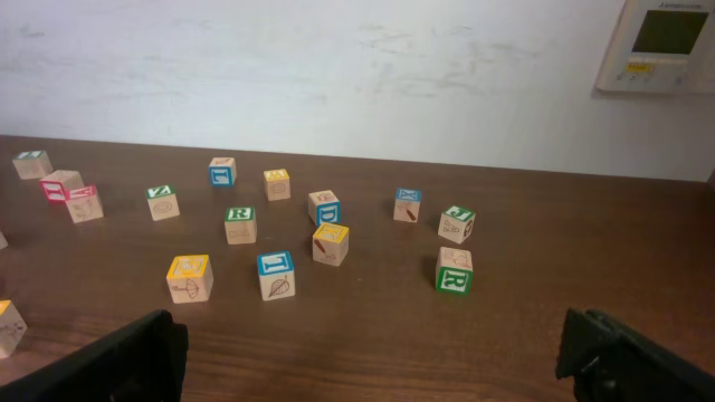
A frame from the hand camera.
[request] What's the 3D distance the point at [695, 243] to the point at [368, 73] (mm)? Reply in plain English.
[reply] In the real scene, the point at [695, 243] and the point at [368, 73] are separated by 480 mm, point to point.
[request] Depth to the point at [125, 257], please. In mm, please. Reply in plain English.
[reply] From the lens, the point at [125, 257] is about 375 mm away.
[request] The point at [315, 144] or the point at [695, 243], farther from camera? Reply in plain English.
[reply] Looking at the point at [315, 144] and the point at [695, 243], the one further back is the point at [315, 144].
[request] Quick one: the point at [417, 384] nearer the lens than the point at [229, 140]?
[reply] yes
